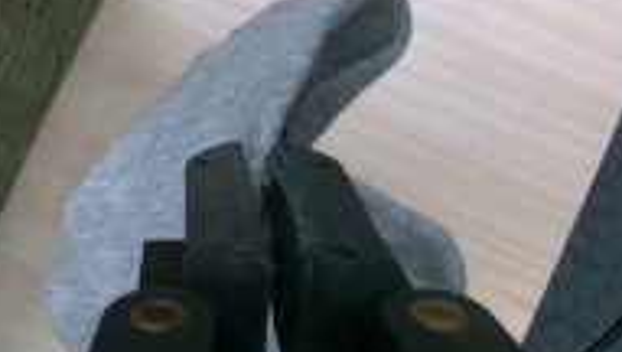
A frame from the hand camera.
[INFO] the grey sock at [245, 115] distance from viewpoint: 0.132 meters.
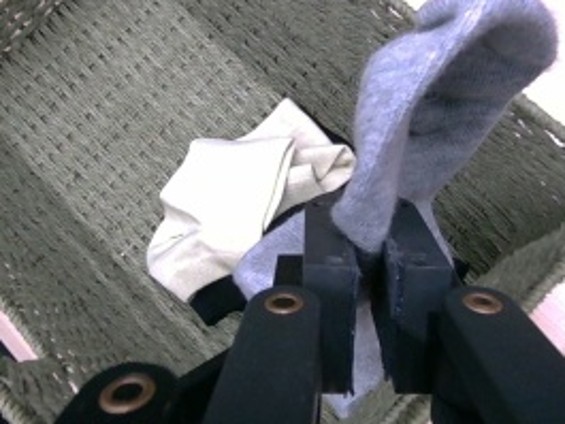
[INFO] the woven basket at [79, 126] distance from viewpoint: 0.357 meters.
